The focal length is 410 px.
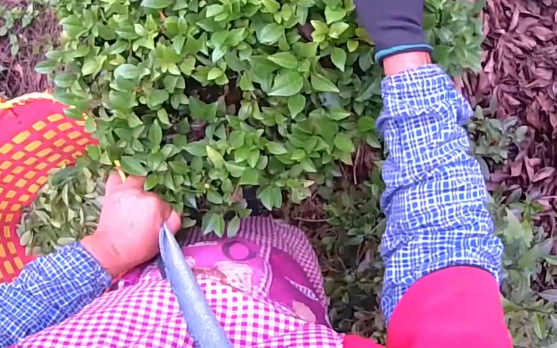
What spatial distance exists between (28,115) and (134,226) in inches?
11.29

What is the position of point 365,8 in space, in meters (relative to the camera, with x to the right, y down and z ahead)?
(0.089, -0.167, 0.383)

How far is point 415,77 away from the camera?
0.361 meters

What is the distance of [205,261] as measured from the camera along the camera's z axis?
0.483 m

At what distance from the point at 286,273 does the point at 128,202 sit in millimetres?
250

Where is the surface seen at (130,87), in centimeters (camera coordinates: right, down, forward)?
(-17.9, -9.8, 45.6)

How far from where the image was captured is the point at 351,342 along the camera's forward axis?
283 mm

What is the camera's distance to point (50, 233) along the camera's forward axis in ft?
2.408

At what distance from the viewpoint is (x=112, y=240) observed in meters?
0.425

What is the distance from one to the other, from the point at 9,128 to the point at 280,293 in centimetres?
47.6

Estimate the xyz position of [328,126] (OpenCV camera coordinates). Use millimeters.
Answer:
(62, -57, 492)

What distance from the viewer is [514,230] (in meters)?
0.620

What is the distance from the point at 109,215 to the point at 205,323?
0.207 m

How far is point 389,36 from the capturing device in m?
0.379

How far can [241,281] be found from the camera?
0.449 meters

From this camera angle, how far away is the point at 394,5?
0.372 metres
